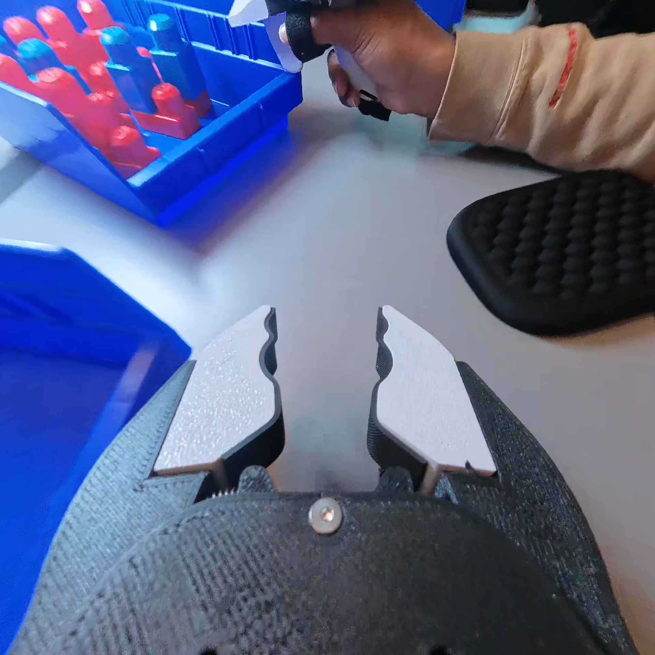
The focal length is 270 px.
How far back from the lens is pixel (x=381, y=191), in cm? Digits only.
26.3
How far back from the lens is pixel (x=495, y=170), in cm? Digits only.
27.0
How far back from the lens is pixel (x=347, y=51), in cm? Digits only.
24.0
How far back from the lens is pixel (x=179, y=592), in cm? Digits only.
4.1
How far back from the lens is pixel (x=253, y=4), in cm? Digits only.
22.1
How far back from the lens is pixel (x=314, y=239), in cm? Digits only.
23.8
